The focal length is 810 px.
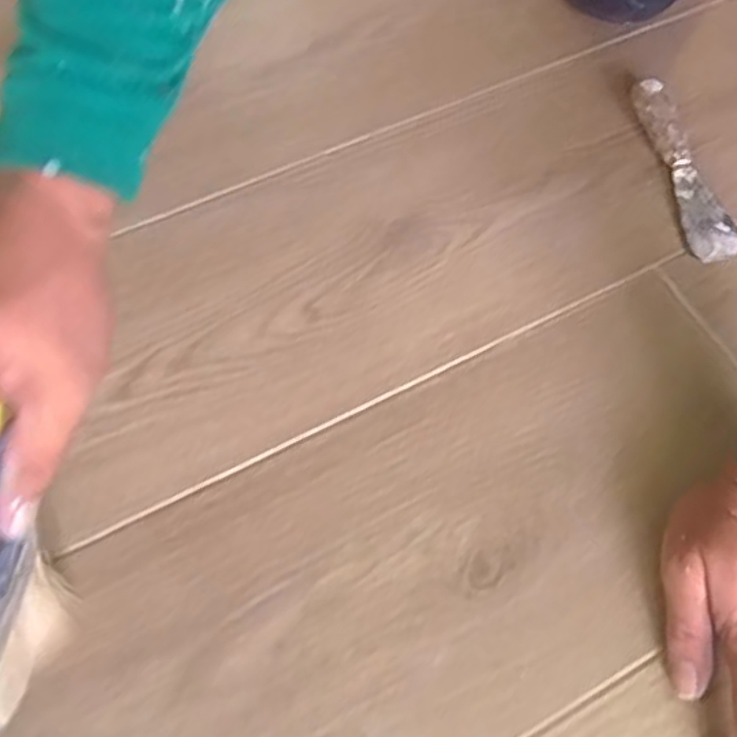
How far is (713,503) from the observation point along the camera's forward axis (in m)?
0.440

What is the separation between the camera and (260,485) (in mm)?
499

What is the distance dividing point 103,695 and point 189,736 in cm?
5.2

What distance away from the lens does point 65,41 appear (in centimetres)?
31.4

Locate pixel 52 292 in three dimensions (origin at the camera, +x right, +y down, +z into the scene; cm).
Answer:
(-12.0, -3.0, 31.5)

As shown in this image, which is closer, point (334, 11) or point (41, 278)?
point (41, 278)

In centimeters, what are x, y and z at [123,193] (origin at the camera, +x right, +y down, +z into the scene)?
(-10.5, -7.6, 35.0)

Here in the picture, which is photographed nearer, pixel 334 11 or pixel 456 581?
pixel 456 581

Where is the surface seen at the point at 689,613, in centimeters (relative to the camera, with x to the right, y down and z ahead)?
(16.8, 12.6, 43.0)

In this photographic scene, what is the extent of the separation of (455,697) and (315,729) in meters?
0.074

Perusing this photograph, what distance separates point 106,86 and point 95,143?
0.023m

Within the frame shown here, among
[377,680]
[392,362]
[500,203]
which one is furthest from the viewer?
[500,203]

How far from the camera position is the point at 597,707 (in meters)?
0.440

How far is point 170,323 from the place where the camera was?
0.552 m

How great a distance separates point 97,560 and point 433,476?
19.9cm

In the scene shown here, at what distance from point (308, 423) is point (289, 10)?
0.384m

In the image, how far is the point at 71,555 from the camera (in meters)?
0.485

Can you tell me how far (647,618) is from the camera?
45.5 cm

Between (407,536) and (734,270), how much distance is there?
0.298 m

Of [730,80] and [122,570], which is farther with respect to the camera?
[730,80]

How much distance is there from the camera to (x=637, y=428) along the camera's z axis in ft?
1.669

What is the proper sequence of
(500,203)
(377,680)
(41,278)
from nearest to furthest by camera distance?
(41,278)
(377,680)
(500,203)

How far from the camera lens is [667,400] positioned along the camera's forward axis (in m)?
0.515
